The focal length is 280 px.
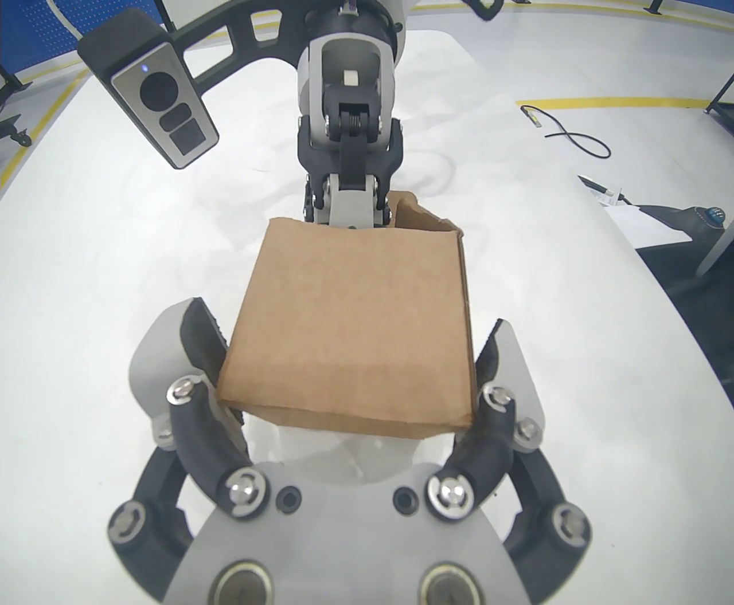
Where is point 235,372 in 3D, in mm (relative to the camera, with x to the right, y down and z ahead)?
(-38, 22, 91)

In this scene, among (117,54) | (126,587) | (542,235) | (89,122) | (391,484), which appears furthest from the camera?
(89,122)

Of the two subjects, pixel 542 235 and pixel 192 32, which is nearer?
pixel 192 32

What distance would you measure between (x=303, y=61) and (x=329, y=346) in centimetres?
15.2

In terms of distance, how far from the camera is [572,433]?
5.81 inches

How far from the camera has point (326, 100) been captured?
0.364 feet

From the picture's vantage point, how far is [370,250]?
0.371 feet

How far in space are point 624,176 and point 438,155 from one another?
1404 millimetres

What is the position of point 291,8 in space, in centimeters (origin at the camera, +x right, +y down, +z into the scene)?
(-3.2, -15.9, 13.5)

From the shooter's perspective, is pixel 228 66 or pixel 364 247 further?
pixel 228 66

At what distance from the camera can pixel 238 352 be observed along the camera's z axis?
0.310 ft

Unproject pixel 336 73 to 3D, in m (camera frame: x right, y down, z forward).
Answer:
(-0.007, -0.110, 0.124)

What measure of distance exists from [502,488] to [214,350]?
0.154m

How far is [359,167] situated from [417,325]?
7.3 centimetres

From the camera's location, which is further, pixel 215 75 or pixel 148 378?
pixel 215 75

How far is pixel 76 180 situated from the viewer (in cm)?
26.7

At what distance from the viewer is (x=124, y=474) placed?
0.142 meters

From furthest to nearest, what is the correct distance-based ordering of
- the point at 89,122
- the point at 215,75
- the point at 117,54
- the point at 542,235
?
the point at 89,122, the point at 542,235, the point at 215,75, the point at 117,54

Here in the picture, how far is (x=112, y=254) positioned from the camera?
0.217 meters

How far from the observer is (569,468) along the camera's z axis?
0.139m

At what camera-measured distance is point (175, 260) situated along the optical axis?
21.2cm

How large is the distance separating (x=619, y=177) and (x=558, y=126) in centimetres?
39.5

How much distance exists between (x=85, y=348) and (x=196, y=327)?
0.508 ft
